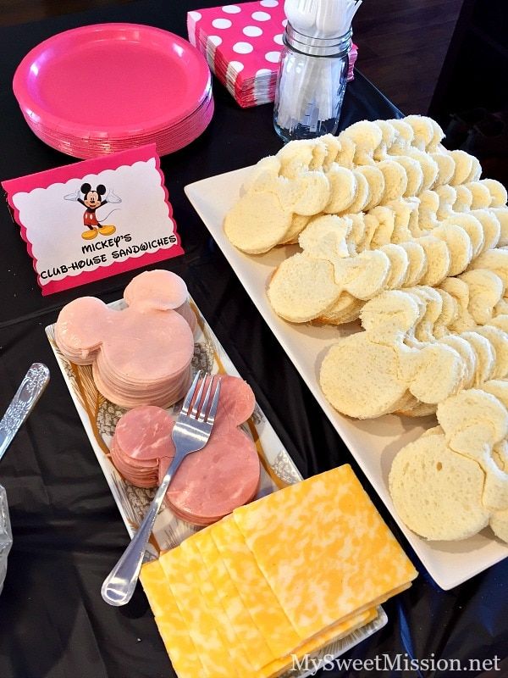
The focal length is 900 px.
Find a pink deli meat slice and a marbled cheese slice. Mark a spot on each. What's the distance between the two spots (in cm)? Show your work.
Pink deli meat slice: at (201, 468), depth ≈ 66.0 cm
Marbled cheese slice: at (324, 549), depth ≈ 63.4 cm
Difference in the image plane ≈ 10.3 cm
Depth difference = 66.0 - 63.4 = 2.6 cm
Total distance = sqrt(difference in the image plane^2 + depth difference^2) = sqrt(10.3^2 + 2.6^2) = 10.6 cm
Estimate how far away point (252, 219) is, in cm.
80.2
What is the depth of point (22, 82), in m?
0.877
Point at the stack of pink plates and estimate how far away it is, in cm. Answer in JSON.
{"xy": [115, 90], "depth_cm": 91.4}
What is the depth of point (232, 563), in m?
0.621
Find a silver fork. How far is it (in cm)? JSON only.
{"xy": [184, 444], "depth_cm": 66.4}
